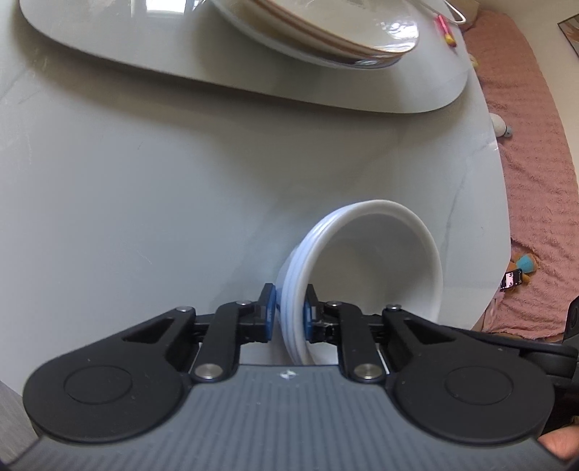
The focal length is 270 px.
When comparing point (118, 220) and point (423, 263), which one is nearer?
point (118, 220)

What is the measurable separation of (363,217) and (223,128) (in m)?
0.114

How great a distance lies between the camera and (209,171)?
17.7 centimetres

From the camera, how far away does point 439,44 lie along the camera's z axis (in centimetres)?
31.0

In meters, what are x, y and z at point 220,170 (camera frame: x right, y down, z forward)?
(-0.047, -0.041, 0.180)

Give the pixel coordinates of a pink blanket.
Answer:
(532, 180)

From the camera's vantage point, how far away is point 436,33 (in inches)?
12.45

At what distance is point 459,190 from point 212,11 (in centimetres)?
32.9

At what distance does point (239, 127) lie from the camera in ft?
0.619

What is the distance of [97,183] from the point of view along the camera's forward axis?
0.480ft

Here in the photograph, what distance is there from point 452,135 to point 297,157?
24.1 cm

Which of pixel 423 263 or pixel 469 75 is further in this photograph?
pixel 469 75

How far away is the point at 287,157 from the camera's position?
0.201 meters

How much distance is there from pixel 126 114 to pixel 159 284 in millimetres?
120

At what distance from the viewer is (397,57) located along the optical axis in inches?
6.88

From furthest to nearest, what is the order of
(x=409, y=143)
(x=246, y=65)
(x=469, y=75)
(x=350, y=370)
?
(x=469, y=75) > (x=409, y=143) > (x=246, y=65) > (x=350, y=370)

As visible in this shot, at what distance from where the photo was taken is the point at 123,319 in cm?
14.4

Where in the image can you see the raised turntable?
(144,61)

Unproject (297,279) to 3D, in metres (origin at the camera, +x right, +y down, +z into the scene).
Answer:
(0.004, 0.023, 0.128)
